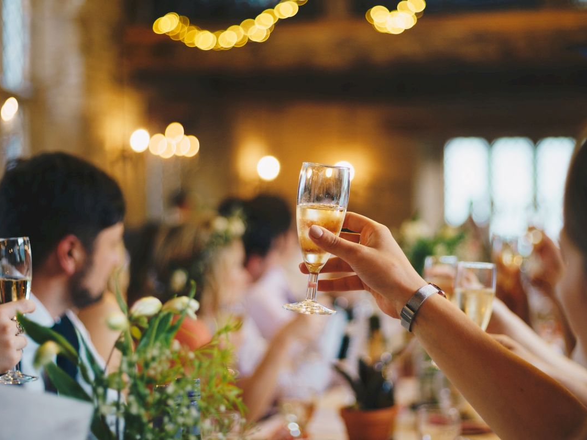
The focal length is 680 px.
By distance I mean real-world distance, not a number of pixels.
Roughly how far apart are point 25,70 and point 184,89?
2880 millimetres

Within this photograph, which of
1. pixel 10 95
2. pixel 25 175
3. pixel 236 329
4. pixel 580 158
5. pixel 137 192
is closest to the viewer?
pixel 580 158

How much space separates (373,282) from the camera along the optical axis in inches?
49.2

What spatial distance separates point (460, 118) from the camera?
996 centimetres

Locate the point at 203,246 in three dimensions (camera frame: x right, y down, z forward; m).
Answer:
(-0.41, 0.12, 3.08)

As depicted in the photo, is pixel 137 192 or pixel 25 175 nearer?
pixel 25 175

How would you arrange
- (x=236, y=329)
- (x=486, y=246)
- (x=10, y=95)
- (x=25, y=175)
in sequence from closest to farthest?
(x=236, y=329) → (x=25, y=175) → (x=486, y=246) → (x=10, y=95)

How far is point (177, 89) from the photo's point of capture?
10.0 m

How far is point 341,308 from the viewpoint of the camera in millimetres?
3299

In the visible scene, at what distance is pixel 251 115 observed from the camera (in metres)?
10.7

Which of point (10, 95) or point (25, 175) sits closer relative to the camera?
point (25, 175)

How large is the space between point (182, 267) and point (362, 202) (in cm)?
745

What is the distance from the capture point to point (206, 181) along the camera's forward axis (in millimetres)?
10657

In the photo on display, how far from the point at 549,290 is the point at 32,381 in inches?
74.2

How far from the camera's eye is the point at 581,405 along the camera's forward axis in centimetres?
113

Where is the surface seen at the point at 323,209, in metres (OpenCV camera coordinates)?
(0.06, -0.02, 1.28)

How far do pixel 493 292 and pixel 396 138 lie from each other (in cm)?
880

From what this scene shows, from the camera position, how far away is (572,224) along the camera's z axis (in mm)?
924

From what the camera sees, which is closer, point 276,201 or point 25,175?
point 25,175

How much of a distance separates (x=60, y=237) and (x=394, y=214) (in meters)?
8.65

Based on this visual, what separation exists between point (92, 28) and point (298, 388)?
22.7 feet

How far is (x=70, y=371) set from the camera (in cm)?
183

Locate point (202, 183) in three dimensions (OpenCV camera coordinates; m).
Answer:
(-1.43, -0.57, 10.65)
